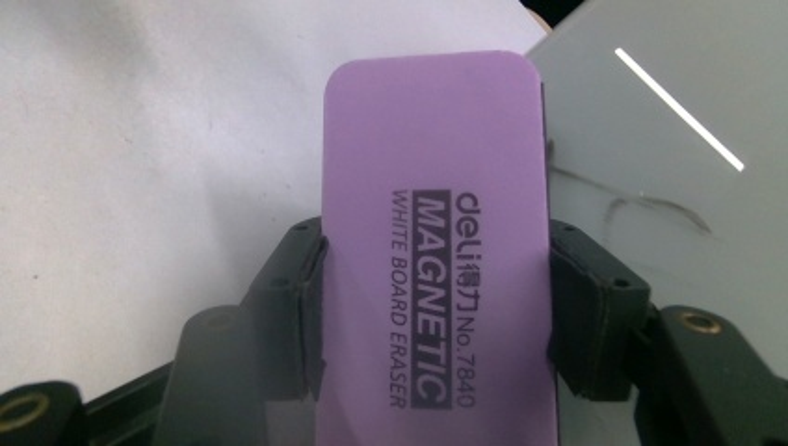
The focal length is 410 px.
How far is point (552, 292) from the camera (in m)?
0.075
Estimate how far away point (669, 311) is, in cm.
6.4
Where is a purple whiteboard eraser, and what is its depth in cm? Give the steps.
Pixel: (439, 378)
Edges: (329, 249), (547, 249)
Size in pixels = 547 − 329 = 218 px
Actual size ≈ 4.1 cm
Distance = focal length × actual size ÷ size in pixels = 410 × 4.1 ÷ 218 = 7.7 cm
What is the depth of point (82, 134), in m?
0.129
